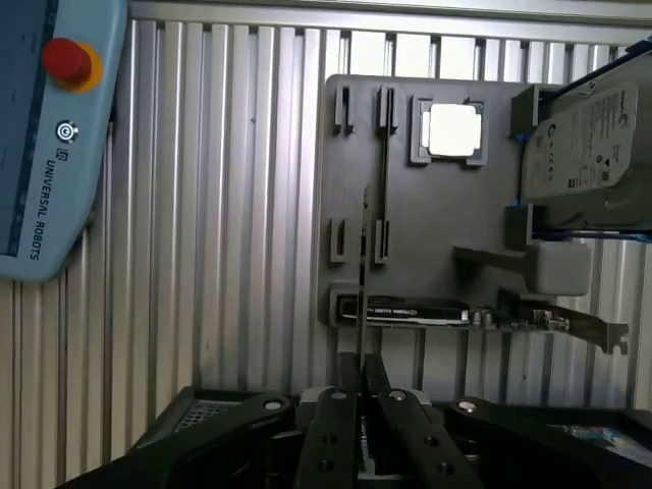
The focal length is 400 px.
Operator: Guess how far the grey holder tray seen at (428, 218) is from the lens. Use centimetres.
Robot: ~34.6 cm
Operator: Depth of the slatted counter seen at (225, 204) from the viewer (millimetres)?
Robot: ~352 mm
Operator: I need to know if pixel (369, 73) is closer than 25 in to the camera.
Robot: Yes
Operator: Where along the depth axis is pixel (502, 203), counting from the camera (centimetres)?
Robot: ~34.8 cm
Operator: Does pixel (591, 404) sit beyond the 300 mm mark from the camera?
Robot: Yes
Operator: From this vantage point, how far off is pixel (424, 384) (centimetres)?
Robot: ~36.4 cm
